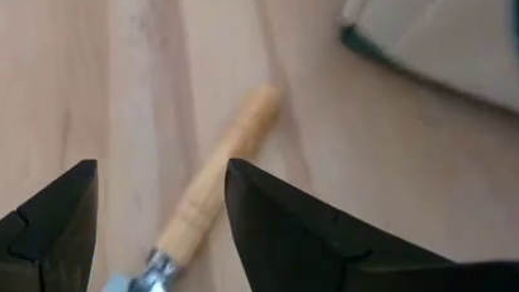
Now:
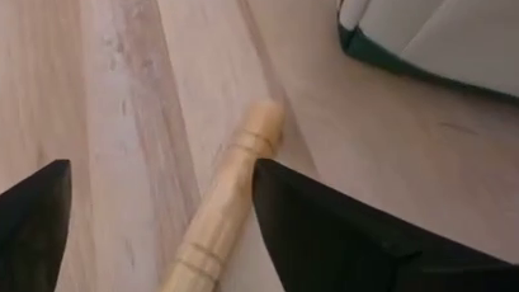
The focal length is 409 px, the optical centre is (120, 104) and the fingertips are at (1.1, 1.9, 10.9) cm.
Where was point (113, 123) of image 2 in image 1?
[131, 94]
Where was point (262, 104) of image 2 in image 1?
[261, 89]
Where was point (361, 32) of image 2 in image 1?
[357, 28]
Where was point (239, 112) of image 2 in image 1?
[242, 91]
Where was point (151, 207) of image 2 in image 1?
[157, 168]
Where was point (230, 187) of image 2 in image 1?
[225, 158]
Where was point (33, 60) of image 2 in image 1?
[63, 29]
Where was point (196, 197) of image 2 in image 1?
[196, 162]
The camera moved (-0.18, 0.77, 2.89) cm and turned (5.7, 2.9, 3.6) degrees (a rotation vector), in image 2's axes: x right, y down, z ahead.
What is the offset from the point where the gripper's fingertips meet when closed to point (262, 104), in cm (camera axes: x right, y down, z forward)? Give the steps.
Match in image 1: (261, 89)
Lens distortion: small
Corrected for the turn = (261, 89) rotated by (-5.7, -2.9, -3.6) degrees = (238, 122)
Shift in x = 238 - 262 = -24 px
Pixels from centre = 238 - 120 = 118 px
Depth = (focal length * move right - pixels from centre * move ahead) / shift = (409 * (-0.18) - 118 * 2.89) / (-24) = (-73.62 - 341.02) / (-24) = -414.64 / (-24) = 17.3 cm
Right of the camera = (x - centre x) * depth / focal length = (262 - 120) * 17.3 / 409 = 6.0 cm
Down from the camera = (y - centre y) * depth / focal length = (104 - 104) * 17.3 / 409 = 0.0 cm
Offset = (right, down, depth) - fingertips = (6.0, 0.0, 17.3) - (1.1, 1.9, 10.9) = (4.9, -1.9, 6.4) cm
Would closing now pinch that exact spot? no
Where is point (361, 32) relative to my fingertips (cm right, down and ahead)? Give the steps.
Match in image 1: (357, 28)
Lens distortion: small
Corrected for the turn = (357, 28) rotated by (-5.7, -2.9, -3.6) degrees = (323, 57)
Shift in x = 323 - 361 = -38 px
Pixels from centre = 323 - 120 = 203 px
Depth = (focal length * move right - pixels from centre * move ahead) / shift = (409 * (-0.18) - 203 * 2.89) / (-38) = (-73.62 - 586.67) / (-38) = -660.29 / (-38) = 17.4 cm
Right of the camera: about 10.4 cm
Down from the camera: about -3.1 cm
Offset = (right, down, depth) - fingertips = (10.4, -3.1, 17.4) - (1.1, 1.9, 10.9) = (9.3, -5.0, 6.5) cm
Would closing now pinch that exact spot? no
